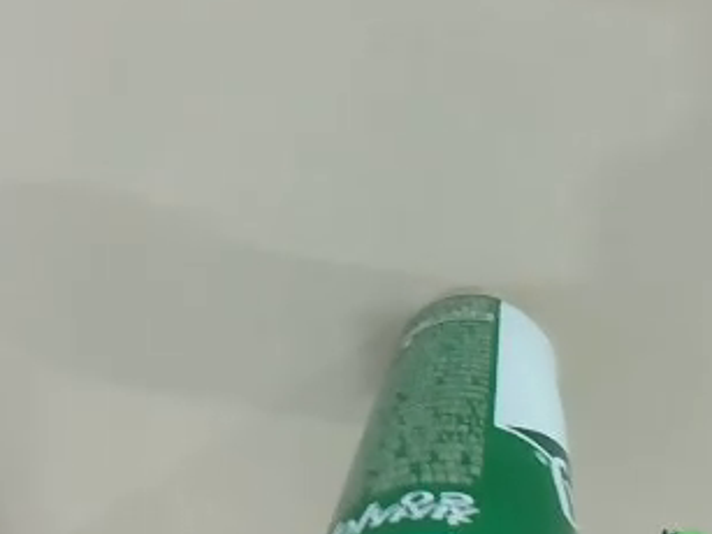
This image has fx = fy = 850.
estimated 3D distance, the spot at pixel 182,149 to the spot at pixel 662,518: 18.9cm
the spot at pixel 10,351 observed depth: 26.9cm
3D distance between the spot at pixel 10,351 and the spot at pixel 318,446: 11.0cm
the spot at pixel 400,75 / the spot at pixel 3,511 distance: 21.9cm
